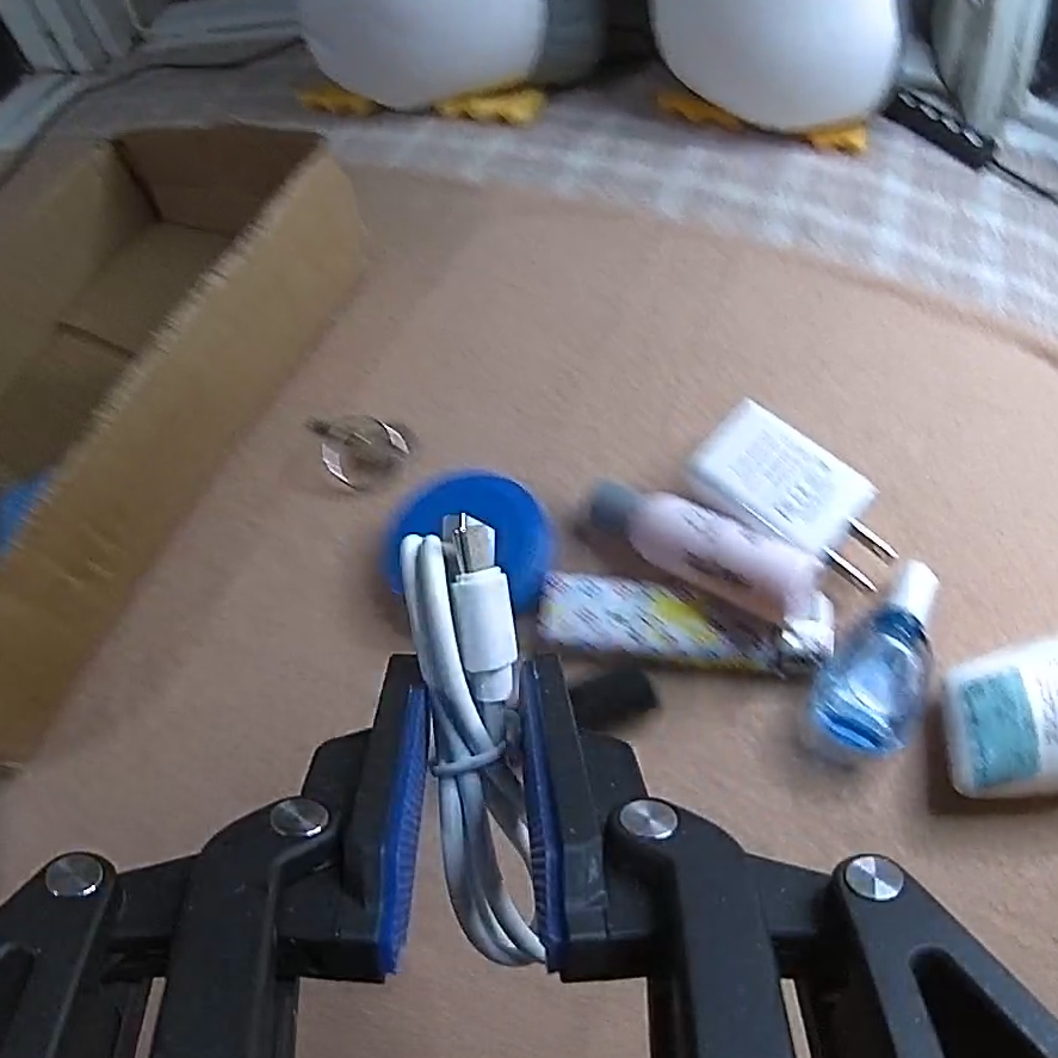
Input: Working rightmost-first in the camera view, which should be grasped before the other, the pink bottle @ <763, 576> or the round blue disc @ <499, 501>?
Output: the pink bottle
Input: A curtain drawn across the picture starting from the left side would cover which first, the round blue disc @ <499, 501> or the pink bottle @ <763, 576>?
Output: the round blue disc
